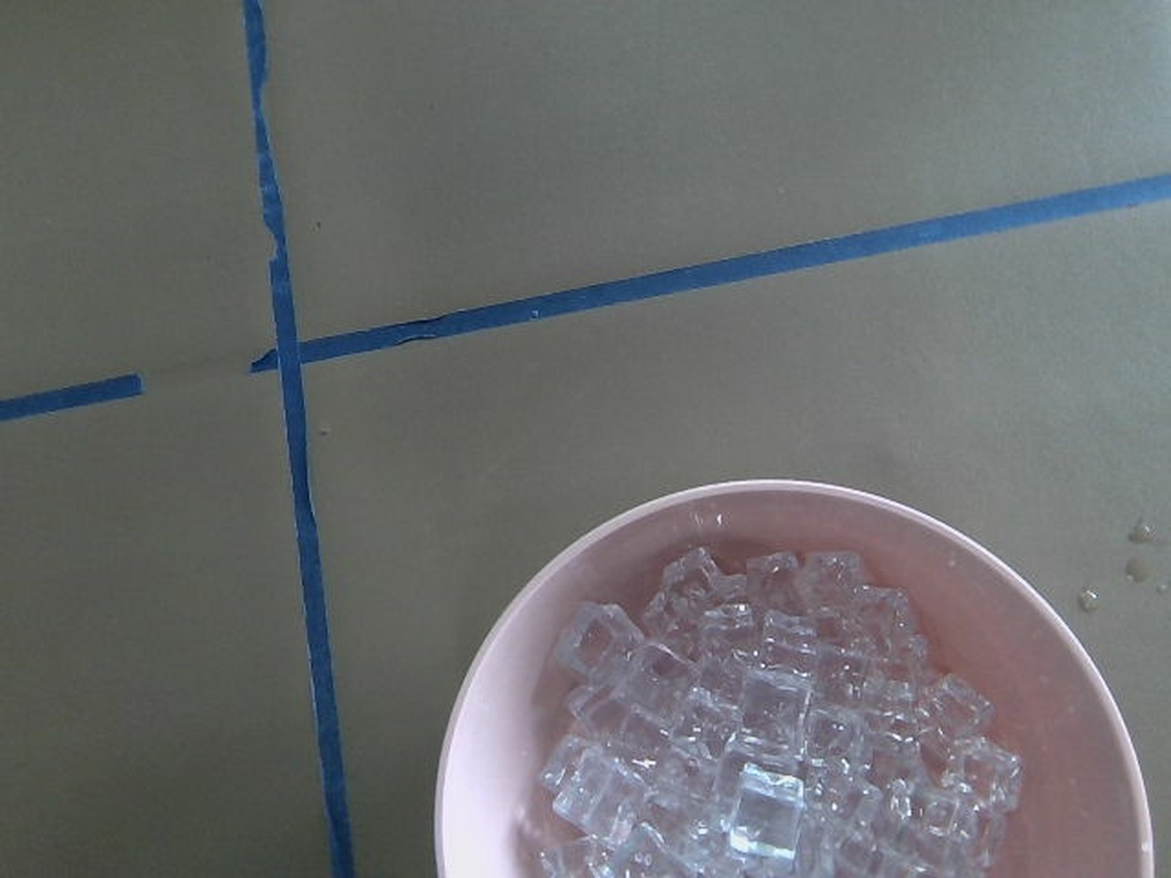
Input: What would you say the width of the ice at pixel (x=599, y=639) is in inches?
Output: 1.0 in
